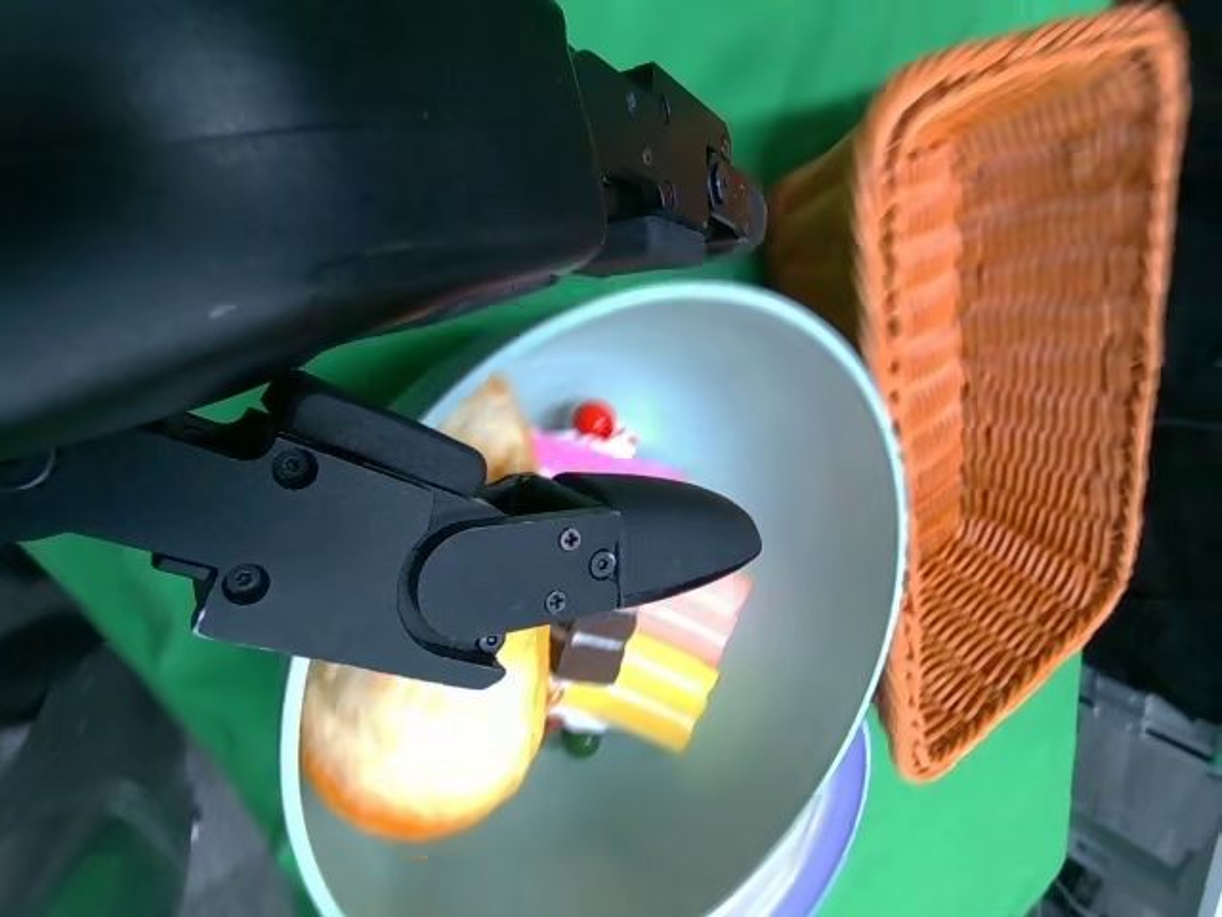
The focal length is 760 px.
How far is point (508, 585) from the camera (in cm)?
10.1
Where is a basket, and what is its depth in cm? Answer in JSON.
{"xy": [982, 237], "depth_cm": 35.8}
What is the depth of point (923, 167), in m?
0.335
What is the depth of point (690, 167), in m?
0.125
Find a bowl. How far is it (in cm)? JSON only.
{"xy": [739, 390], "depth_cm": 25.2}
